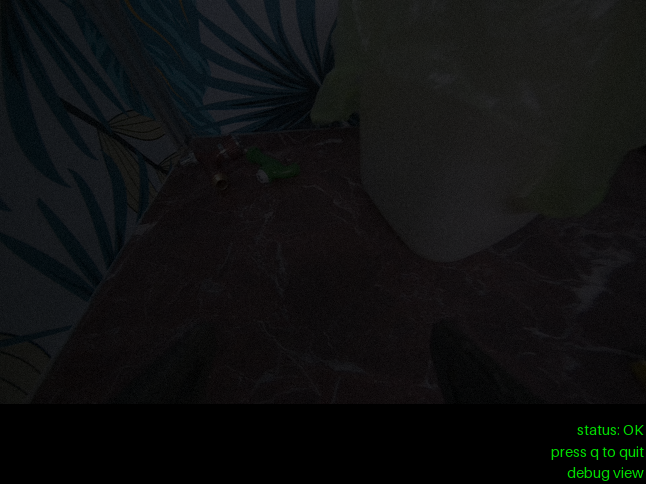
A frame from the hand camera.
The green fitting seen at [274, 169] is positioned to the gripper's left.
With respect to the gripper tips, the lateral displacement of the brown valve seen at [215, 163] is 18 centimeters left.
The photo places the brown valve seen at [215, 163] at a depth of 38 centimeters.
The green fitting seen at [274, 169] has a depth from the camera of 36 centimeters.
